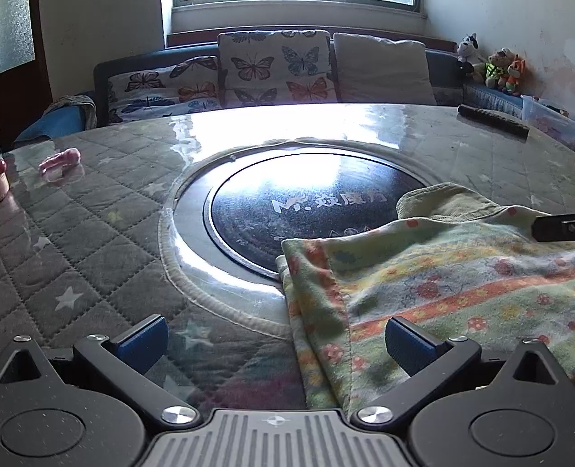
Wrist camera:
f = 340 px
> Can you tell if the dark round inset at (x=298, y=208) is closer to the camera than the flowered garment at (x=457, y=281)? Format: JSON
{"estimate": false}
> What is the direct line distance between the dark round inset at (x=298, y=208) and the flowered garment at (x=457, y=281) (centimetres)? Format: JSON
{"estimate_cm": 16}
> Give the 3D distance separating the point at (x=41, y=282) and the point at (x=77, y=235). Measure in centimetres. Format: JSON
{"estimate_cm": 7}
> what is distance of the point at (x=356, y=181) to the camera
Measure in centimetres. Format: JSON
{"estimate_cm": 35}
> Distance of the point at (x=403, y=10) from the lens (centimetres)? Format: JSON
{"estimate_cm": 227}
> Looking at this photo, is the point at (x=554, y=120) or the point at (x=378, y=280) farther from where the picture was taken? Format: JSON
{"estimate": "point at (x=554, y=120)"}
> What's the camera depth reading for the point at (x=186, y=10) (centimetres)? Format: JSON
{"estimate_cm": 197}
